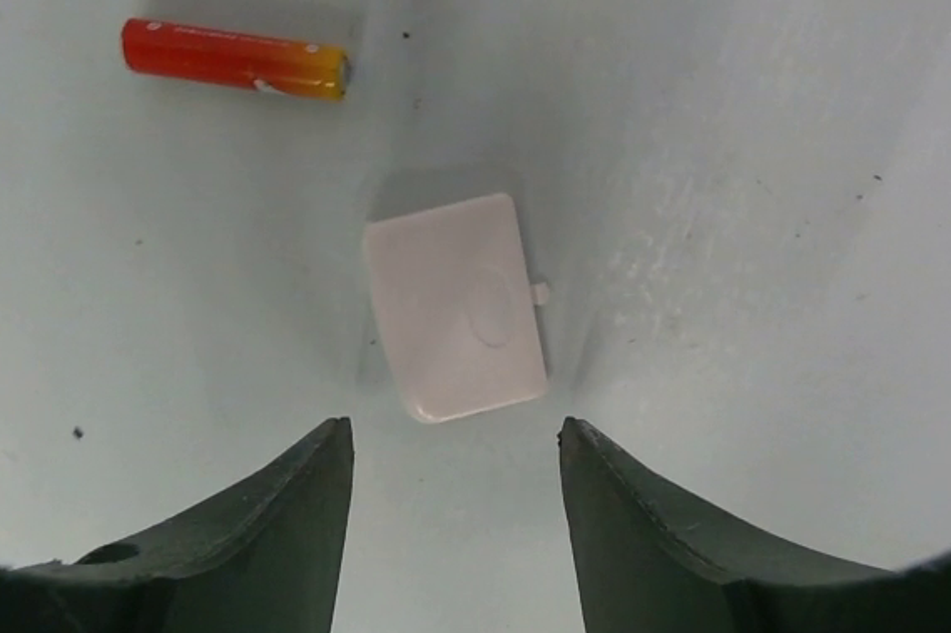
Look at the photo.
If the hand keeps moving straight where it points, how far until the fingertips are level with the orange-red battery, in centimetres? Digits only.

4.5

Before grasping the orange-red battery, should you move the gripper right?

No

